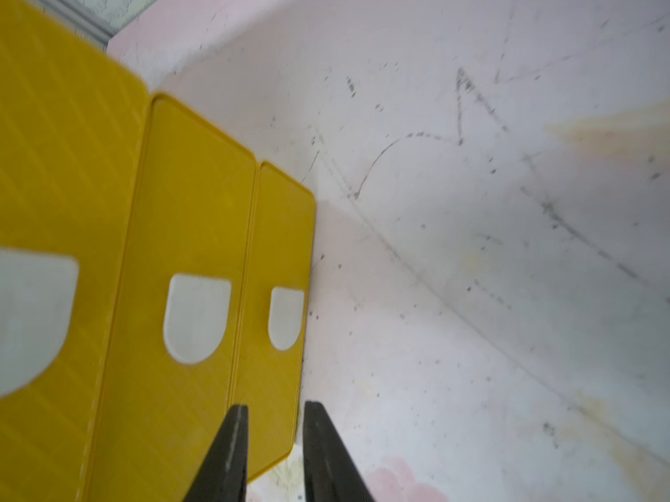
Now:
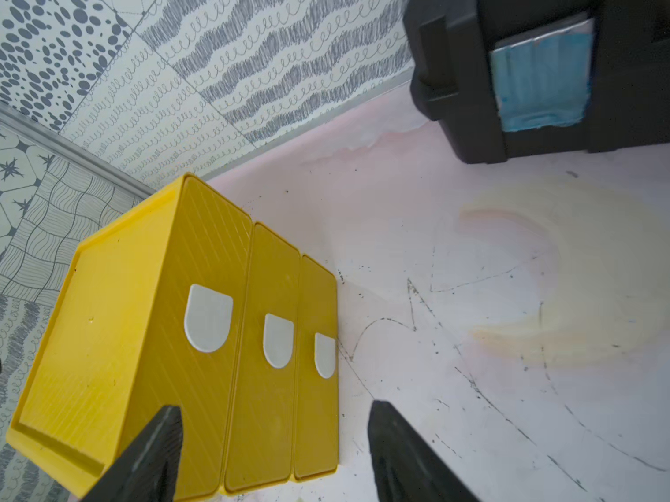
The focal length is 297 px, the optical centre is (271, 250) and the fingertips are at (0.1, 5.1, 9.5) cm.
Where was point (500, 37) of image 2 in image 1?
out of view
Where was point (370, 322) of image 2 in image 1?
[390, 142]
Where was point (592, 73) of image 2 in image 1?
out of view
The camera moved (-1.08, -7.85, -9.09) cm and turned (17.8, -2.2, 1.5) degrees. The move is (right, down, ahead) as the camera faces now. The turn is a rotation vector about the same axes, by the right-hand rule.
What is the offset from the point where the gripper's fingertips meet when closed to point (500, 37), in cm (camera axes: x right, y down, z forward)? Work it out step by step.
Same point in image 1: out of view, so can't triangulate
Depth by eye ≈ 18.4 cm
Right of the camera ≈ 14.2 cm
Down from the camera ≈ -12.3 cm
Offset = (right, down, depth) - fingertips = (14.2, -12.3, 18.4) - (0.1, 5.1, 9.5) = (14.1, -17.4, 8.9) cm
Between the fingers? no
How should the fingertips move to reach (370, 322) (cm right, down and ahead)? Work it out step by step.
Same point in image 1: (390, 142)
Lens distortion: small, but non-square pixels can throw off triangulation
Depth by eye ≈ 31.7 cm
Right of the camera ≈ 10.6 cm
Down from the camera ≈ 7.2 cm
Offset = (right, down, depth) - fingertips = (10.6, 7.2, 31.7) - (0.1, 5.1, 9.5) = (10.5, 2.1, 22.2) cm
Between the fingers? no
